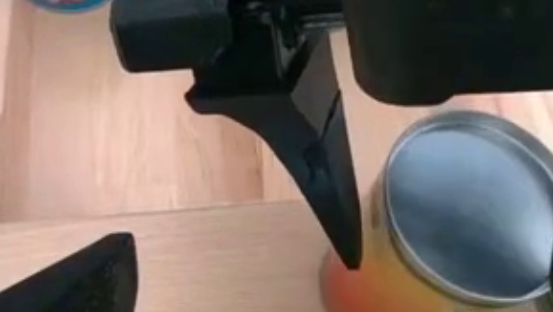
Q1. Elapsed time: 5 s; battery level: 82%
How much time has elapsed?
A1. 5 s

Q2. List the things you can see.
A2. Black gripper, metal-topped can, light wooden surfaces, part of a blue object

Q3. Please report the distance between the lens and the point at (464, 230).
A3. 19.4 cm.

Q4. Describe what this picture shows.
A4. Your black gripper is above a light wooden surface, next to a can with a silver top and a yellow-orange side, with part of a blue object at the top edge.

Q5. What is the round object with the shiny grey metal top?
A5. It is a can with a yellow-orange side.

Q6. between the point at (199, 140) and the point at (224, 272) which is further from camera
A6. The point at (199, 140).

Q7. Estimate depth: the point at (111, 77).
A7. 36.8 cm.

